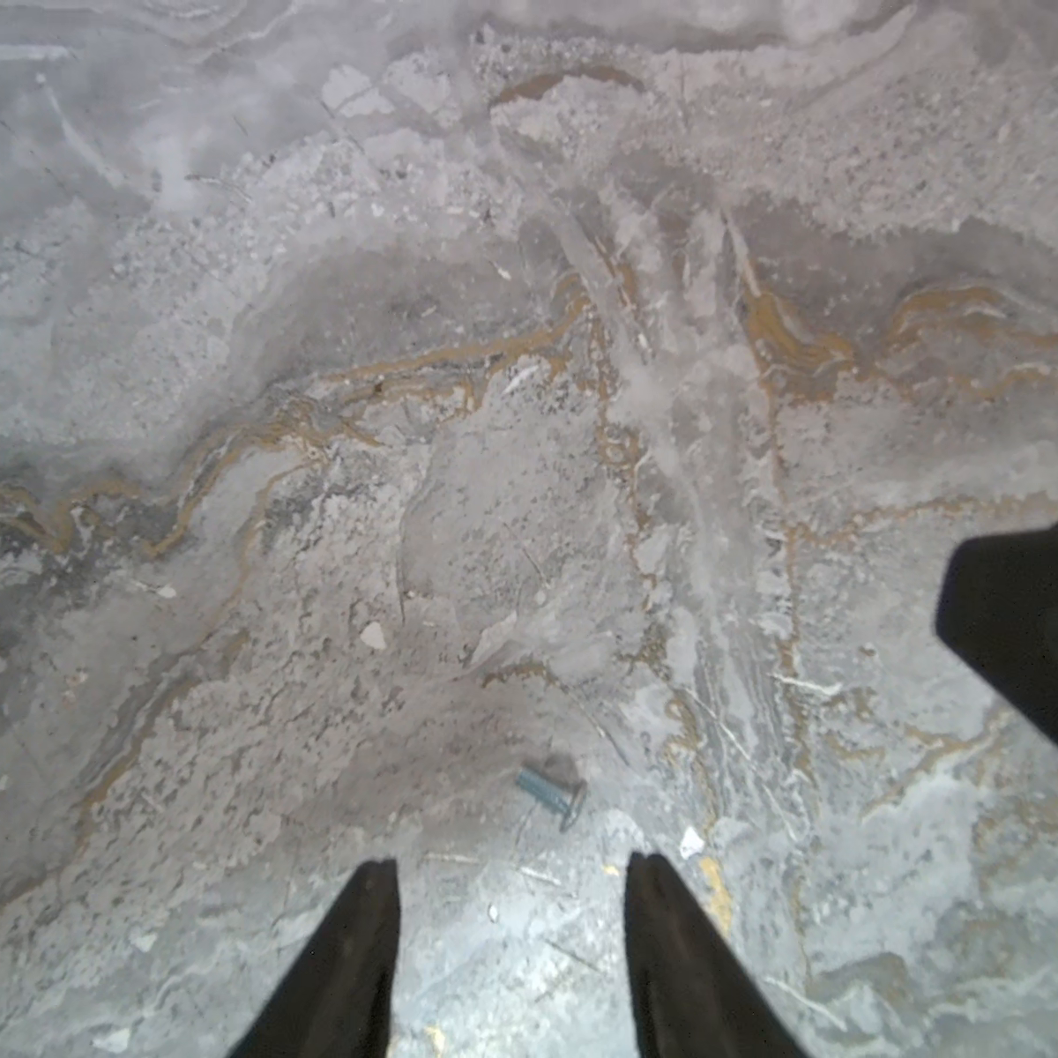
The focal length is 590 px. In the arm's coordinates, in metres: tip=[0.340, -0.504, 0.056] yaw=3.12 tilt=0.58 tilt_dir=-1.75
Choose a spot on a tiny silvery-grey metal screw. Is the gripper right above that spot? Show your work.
Tiny silvery-grey metal screw: pixel (553, 795)
Going straight down, the gripper lands at: (497, 804)
Offset right in the picture ≈ 0.012 m
Offset up in the picture ≈ 0.001 m
Picture right, in the arm's axes = (cos(yaw), sin(yaw)) = (cos(3.12), sin(3.12)) = (-1.000, 0.022)
Picture up, in the arm's axes = (-sin(yaw), cos(yaw)) = (-0.022, -1.000)
Move = offset right × picture right + offset up × picture up = 0.012 × (-1.000, 0.022) + 0.001 × (-0.022, -1.000) = (-0.012, -0.001) m
Target = tip + move = (0.340, -0.504) + (-0.012, -0.001) = (0.328, -0.505) m
Distance to move = √((-0.012)² + (-0.001)²) = 0.012 m
Lined up (within 0.02 m)? 0.012 < 0.02, so yes
